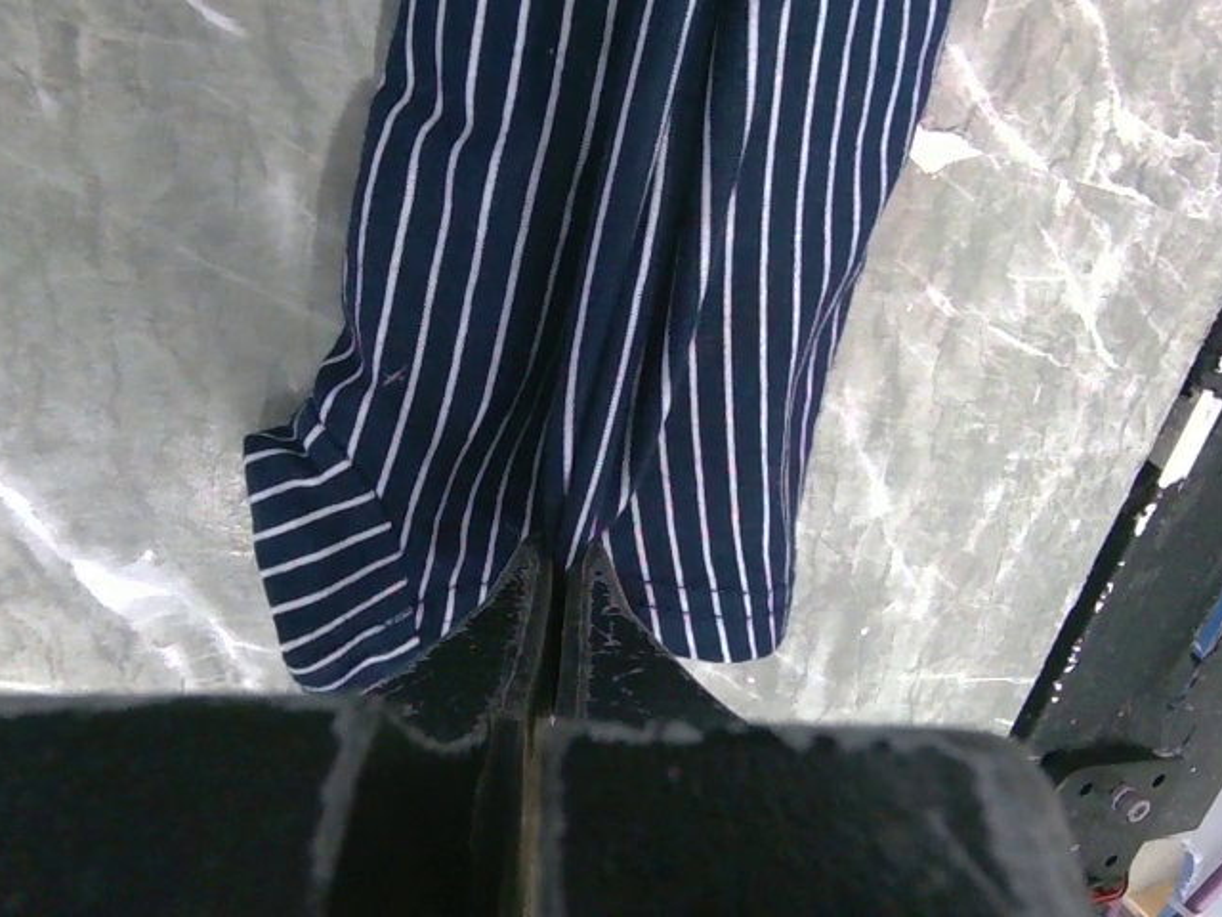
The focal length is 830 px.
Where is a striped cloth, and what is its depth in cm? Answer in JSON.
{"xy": [632, 161], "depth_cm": 13.5}
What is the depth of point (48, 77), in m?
0.120
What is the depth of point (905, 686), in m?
0.248
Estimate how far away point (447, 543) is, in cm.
15.8
